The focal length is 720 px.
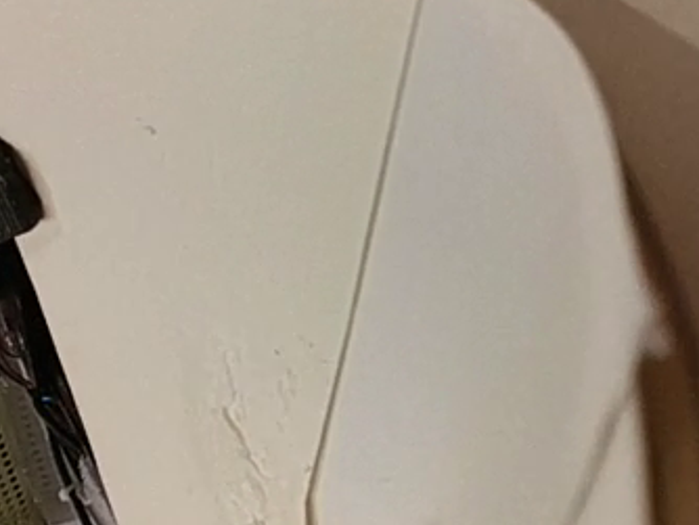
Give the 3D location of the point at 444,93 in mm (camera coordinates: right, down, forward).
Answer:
(9, -16, 65)

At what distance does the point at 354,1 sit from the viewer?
0.07m

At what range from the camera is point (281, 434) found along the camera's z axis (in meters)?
0.11

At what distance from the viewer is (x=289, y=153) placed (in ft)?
0.28

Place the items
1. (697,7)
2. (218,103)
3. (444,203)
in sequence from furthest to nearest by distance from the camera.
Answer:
(218,103) → (444,203) → (697,7)

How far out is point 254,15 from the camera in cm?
8.0

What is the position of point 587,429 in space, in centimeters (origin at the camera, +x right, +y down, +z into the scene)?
(2.2, 1.6, 6.4)

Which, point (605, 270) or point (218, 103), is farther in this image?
point (218, 103)

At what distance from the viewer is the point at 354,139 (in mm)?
76

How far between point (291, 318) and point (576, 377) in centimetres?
4.5

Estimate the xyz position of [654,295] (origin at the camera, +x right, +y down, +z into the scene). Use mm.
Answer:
(25, 3, 55)

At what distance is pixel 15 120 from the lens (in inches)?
4.98

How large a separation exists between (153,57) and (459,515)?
0.07 metres

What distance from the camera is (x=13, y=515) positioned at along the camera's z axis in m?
0.76

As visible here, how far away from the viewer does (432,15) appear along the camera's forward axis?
6.3cm

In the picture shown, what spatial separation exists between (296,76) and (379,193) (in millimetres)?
17

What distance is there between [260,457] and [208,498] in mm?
35

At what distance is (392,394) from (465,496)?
0.050 feet

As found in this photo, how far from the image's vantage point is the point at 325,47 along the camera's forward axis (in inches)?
2.91

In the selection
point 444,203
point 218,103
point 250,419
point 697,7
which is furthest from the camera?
point 250,419

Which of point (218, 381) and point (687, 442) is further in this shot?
point (218, 381)
